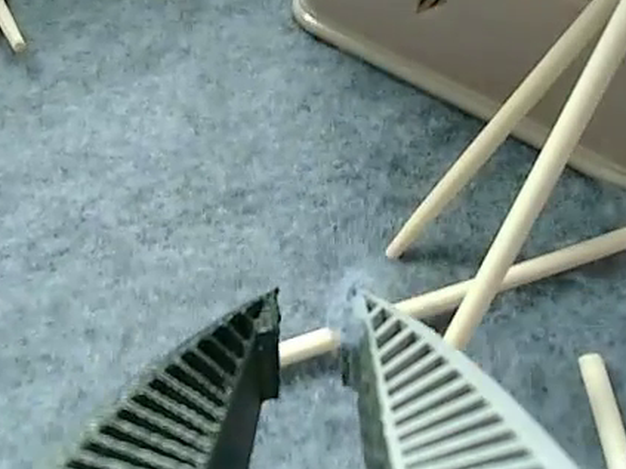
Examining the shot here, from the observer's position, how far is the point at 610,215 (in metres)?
0.187

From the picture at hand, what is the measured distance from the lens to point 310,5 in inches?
8.80

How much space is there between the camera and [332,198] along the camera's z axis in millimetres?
196

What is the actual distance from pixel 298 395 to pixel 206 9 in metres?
0.146

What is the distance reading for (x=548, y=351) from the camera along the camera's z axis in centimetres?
16.9

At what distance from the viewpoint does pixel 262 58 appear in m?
0.226

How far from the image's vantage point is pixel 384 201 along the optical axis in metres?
0.194

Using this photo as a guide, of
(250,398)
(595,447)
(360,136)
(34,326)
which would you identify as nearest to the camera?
(250,398)

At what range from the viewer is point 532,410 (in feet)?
0.527

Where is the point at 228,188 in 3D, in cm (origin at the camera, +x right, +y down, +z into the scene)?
(-2.5, -1.4, 19.9)

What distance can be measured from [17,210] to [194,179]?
5.3cm

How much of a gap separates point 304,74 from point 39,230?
3.79 inches

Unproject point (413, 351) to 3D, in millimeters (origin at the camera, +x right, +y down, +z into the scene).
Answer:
(17, 20, 113)

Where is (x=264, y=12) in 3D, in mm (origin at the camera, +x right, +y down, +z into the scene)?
(-18, -80, 238)

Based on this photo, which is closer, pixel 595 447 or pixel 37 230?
pixel 595 447

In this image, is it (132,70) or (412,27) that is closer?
(412,27)

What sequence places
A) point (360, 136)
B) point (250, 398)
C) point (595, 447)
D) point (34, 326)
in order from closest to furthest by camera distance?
1. point (250, 398)
2. point (595, 447)
3. point (34, 326)
4. point (360, 136)

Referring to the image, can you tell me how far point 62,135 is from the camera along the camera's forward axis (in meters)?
0.214

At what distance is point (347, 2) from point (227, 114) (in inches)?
2.06

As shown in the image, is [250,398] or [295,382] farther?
[295,382]

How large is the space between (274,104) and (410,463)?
0.486ft

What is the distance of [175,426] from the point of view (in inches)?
3.79

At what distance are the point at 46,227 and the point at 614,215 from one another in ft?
0.534
